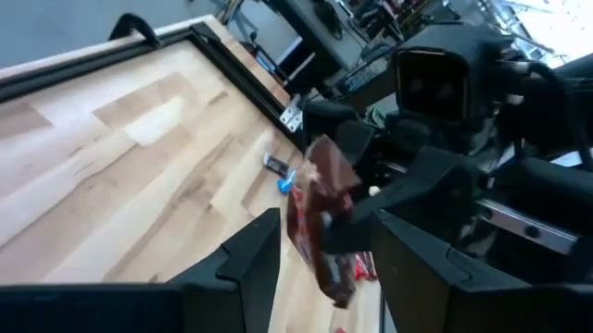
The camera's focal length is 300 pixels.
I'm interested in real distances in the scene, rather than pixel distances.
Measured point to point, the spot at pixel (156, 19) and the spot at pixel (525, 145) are 2351 mm apart.
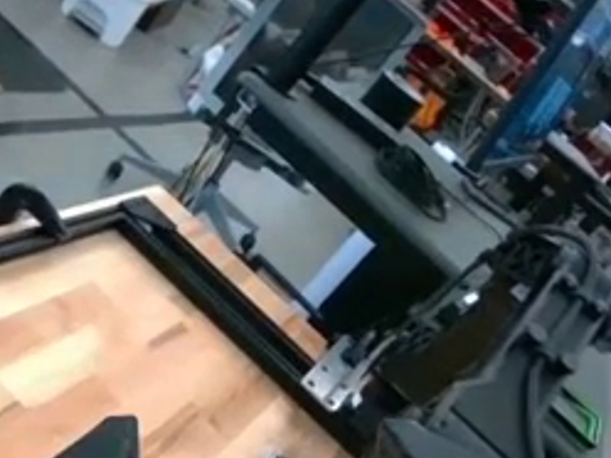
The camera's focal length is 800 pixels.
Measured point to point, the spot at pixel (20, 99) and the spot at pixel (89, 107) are 399 mm apart.
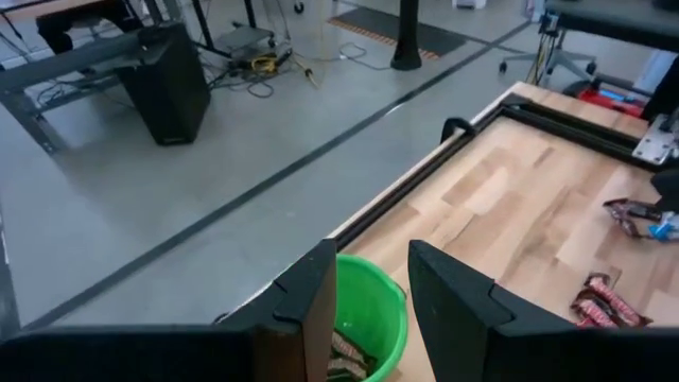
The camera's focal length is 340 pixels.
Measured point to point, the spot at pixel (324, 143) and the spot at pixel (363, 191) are 516 mm apart.
